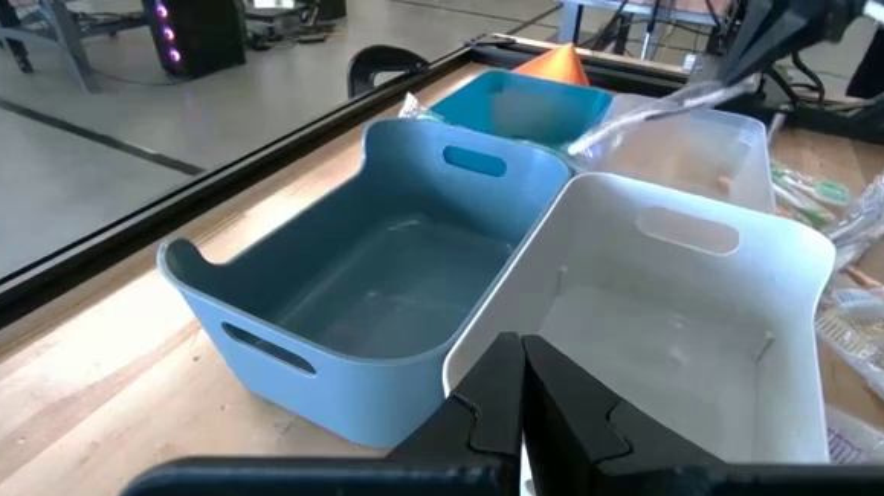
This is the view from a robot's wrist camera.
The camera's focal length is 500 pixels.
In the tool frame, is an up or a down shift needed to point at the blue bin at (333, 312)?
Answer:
It's down in the gripper's frame.
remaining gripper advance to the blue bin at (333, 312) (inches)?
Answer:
Close to 7.1 inches.
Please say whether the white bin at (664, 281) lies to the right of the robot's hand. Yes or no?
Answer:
Yes
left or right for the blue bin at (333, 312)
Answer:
Hmm, left.
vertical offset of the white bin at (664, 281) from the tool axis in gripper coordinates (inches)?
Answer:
Shift 2.0 inches down.
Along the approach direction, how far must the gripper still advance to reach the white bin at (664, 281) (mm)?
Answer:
Looks like 191 millimeters.
